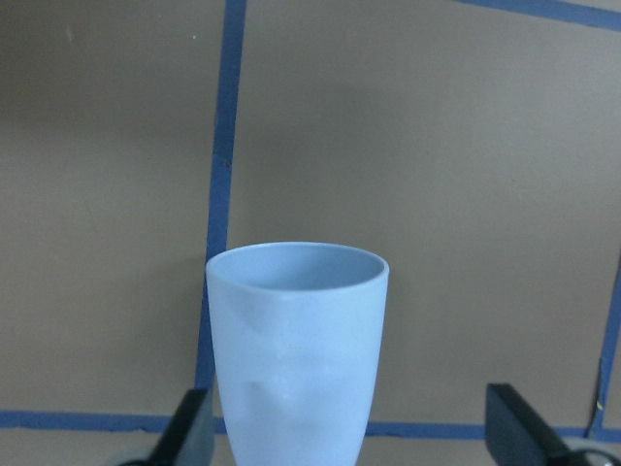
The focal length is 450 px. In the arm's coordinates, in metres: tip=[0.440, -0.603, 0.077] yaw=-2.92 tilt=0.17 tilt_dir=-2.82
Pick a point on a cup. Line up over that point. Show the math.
Cup: at (296, 308)
Where the gripper would land: (334, 374)
Error right in the picture ≈ -0.015 m
Error up in the picture ≈ 0.030 m
Picture right, in the arm's axes = (cos(yaw), sin(yaw)) = (cos(-2.92), sin(-2.92)) = (-0.976, -0.220)
Picture up, in the arm's axes = (-sin(yaw), cos(yaw)) = (0.220, -0.976)
Move = error right · picture right + error up · picture up = -0.015 · (-0.976, -0.220) + 0.030 · (0.220, -0.976) = (0.021, -0.026) m
New position = tip + move = (0.440, -0.603) + (0.021, -0.026) = (0.461, -0.629) m
Distance to move = √(0.021² + (-0.026)²) = 0.033 m
Already lined up (within 0.02 m)? 0.033 ≥ 0.02, so no
